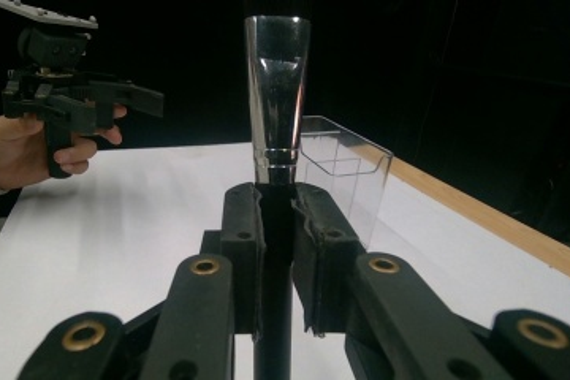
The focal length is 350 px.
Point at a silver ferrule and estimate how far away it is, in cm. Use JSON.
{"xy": [276, 34], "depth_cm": 7.9}
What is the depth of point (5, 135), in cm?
31.5
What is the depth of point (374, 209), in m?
0.31
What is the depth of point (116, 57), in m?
0.72
